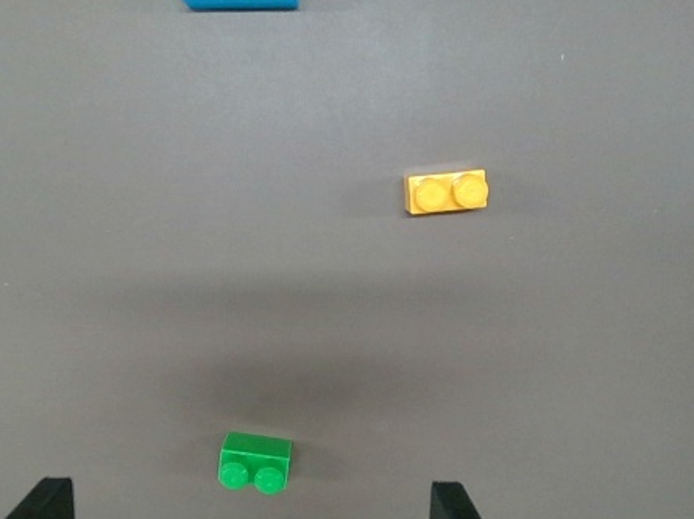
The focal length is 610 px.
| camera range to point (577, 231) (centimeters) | 55.2 |
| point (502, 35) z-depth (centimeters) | 51.9 |
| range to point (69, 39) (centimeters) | 49.9 |
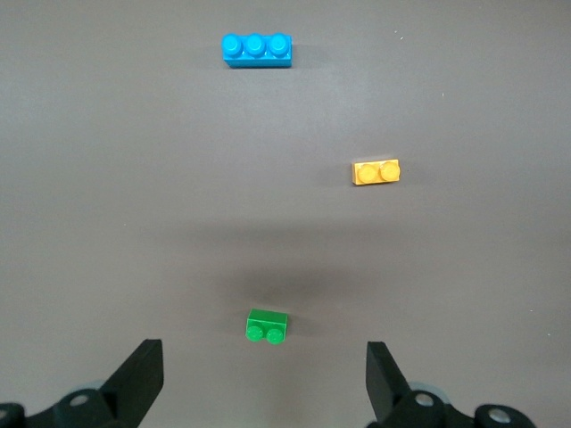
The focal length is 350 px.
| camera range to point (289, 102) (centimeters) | 51.5 |
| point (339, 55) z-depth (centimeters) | 50.0 |
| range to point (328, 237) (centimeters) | 55.3 |
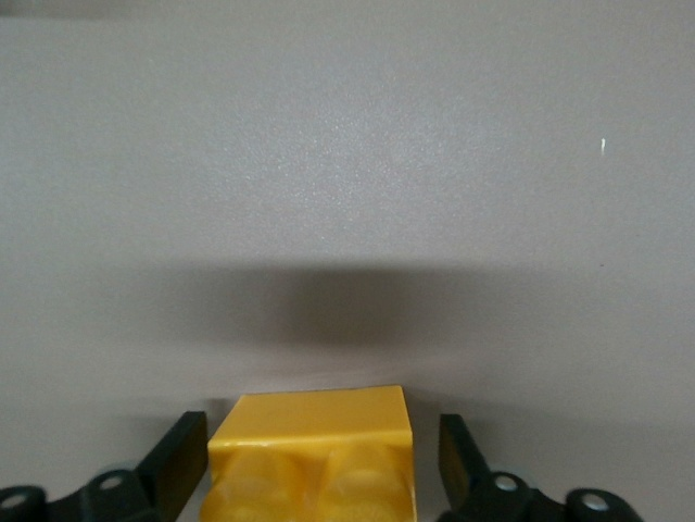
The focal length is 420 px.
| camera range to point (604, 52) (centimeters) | 14.5 |
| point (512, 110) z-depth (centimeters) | 14.7 |
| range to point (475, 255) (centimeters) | 15.2 |
